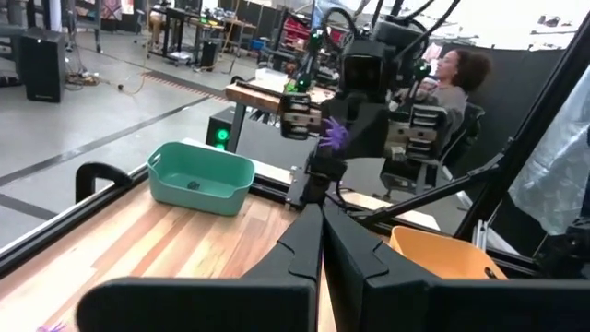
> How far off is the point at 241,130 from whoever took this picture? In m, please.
1.74
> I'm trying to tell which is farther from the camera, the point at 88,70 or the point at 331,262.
point at 88,70
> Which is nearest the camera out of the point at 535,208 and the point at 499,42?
point at 535,208
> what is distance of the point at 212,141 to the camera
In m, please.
2.28
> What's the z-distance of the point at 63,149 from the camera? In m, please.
2.25
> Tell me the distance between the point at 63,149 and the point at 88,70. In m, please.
2.27
